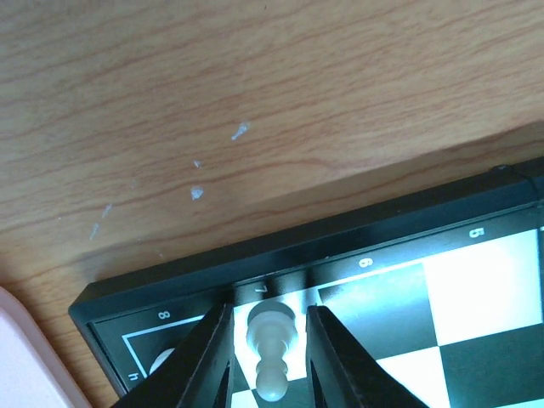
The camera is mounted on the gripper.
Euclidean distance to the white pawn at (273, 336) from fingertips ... 0.3 cm.
